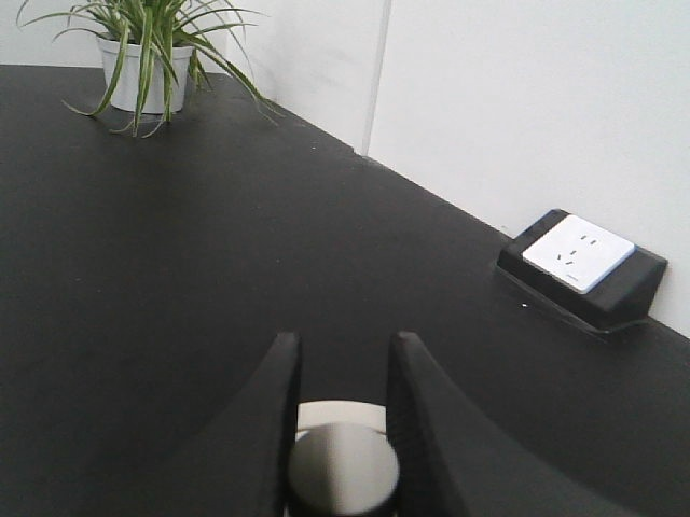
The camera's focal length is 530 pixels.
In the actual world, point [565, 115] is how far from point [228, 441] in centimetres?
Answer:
Estimated: 66.4 cm.
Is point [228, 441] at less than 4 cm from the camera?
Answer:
nope
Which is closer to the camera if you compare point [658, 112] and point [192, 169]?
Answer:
Closer: point [658, 112]
